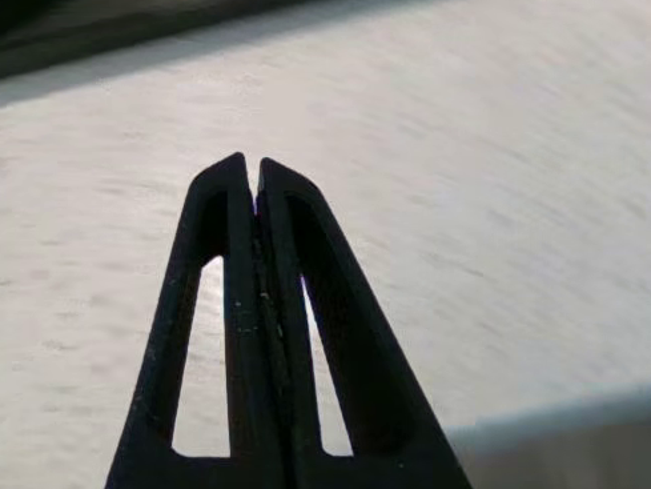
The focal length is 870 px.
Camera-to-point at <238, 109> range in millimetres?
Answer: 303 mm
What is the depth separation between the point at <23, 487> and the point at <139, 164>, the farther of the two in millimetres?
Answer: 41 mm
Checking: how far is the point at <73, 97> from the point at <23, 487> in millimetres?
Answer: 138 mm
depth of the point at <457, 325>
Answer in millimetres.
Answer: 276 mm
